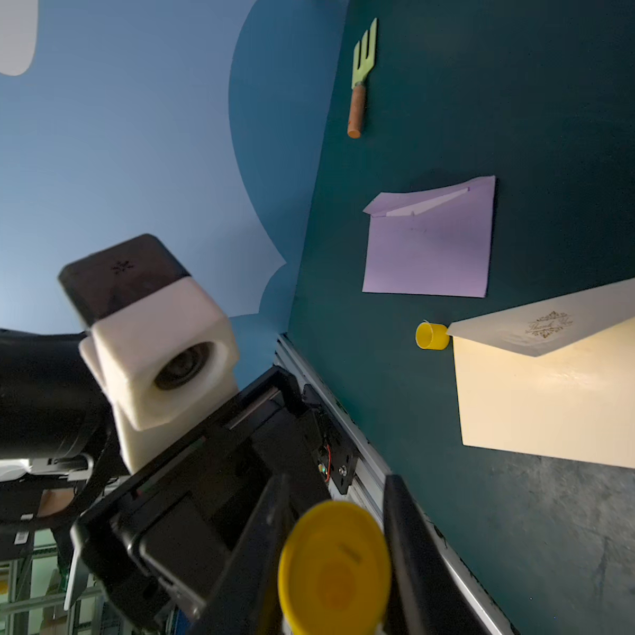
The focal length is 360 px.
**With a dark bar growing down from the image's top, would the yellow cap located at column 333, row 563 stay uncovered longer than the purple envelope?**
yes

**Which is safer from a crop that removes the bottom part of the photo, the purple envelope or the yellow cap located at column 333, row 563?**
the purple envelope

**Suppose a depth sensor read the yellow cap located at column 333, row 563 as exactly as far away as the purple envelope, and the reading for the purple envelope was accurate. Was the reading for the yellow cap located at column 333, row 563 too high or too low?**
too high

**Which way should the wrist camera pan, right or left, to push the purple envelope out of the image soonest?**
left

